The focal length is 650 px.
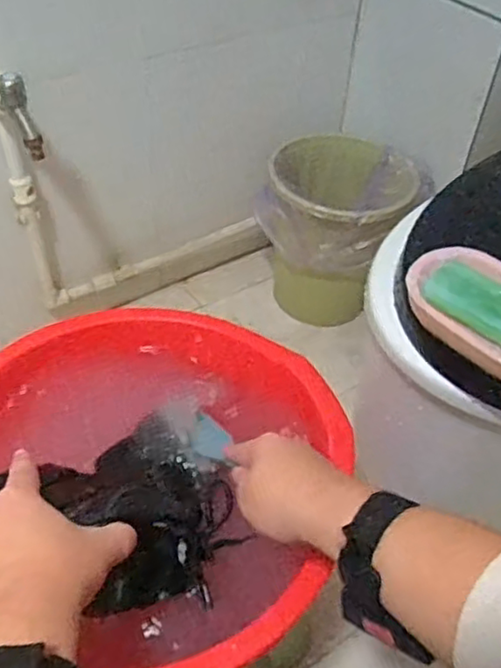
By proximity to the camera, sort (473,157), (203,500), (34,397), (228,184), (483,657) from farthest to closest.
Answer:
(228,184)
(473,157)
(34,397)
(203,500)
(483,657)

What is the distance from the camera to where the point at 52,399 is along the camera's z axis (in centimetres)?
63.0

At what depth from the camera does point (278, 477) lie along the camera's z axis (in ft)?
1.50

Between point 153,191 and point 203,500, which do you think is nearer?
point 203,500

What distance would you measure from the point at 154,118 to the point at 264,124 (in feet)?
0.73

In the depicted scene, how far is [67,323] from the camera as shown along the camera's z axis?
69.9 cm

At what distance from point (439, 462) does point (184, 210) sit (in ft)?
2.05

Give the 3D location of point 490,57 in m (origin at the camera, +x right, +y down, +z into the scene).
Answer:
(0.354, -0.410, 0.947)

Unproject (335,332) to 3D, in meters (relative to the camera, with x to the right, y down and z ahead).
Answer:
(0.153, -0.003, 1.163)

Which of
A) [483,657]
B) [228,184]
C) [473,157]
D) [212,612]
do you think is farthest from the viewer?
[228,184]

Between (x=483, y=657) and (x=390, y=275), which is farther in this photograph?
(x=390, y=275)

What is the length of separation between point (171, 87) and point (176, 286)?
1.293ft

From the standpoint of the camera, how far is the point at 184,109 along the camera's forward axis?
1050mm

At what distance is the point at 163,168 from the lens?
42.59 inches

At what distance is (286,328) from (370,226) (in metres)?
0.28

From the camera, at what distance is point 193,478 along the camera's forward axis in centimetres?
57.8

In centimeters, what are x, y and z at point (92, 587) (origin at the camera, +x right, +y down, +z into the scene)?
(-9.9, 15.8, 40.8)

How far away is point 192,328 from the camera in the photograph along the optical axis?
27.15 inches

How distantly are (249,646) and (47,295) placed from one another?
29.38 inches

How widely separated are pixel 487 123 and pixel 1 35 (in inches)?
27.91

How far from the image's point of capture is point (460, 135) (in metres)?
1.06

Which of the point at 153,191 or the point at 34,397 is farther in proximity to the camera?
the point at 153,191

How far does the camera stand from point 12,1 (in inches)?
31.87
